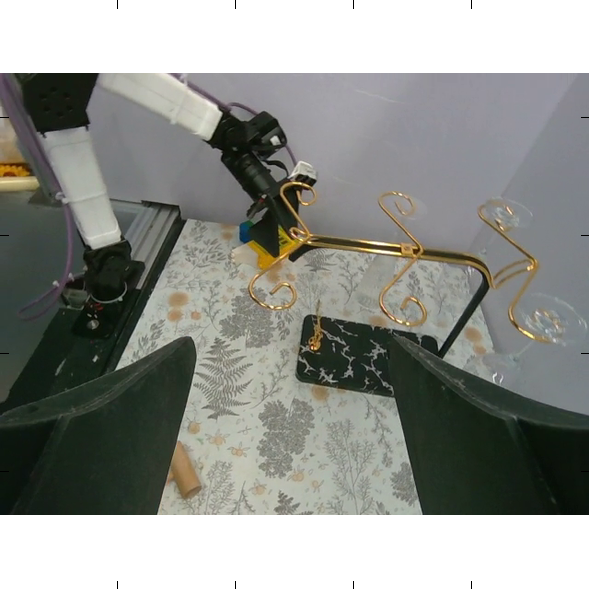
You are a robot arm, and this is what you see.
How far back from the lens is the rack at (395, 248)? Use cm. 46.8 cm.
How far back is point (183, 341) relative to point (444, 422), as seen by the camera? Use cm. 4.2 cm.
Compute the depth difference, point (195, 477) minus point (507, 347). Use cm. -21.6 cm.
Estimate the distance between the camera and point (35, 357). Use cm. 60.1 cm.
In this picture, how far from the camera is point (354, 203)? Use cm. 86.1 cm.
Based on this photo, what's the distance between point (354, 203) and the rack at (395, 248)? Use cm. 42.4 cm.
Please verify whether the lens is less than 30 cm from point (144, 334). No.
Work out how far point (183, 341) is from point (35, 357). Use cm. 61.6 cm.
